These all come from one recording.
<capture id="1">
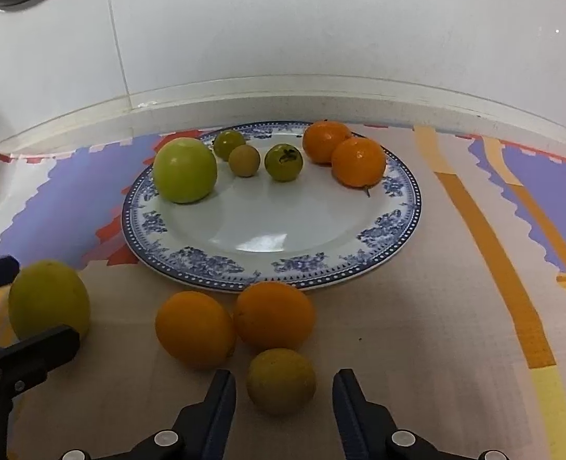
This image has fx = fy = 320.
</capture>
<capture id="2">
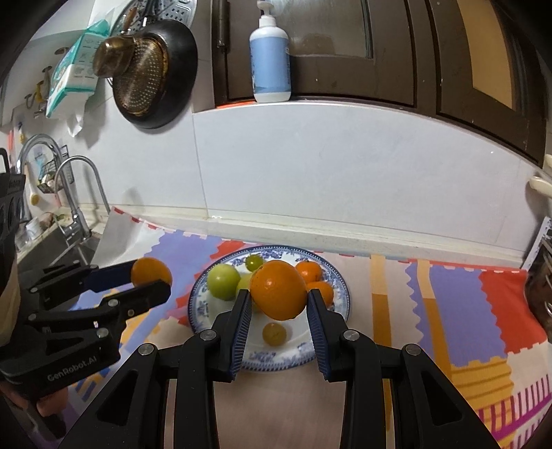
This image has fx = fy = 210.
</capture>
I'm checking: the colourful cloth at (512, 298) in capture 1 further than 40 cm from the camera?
No.
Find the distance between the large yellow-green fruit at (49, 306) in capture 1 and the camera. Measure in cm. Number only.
12.0
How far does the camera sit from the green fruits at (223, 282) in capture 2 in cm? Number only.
26.8
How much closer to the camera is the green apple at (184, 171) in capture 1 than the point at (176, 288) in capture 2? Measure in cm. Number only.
9.0
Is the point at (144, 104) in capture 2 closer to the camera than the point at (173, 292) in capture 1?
No.
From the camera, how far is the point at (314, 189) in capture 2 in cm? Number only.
32.1
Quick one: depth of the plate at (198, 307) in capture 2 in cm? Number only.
26.2
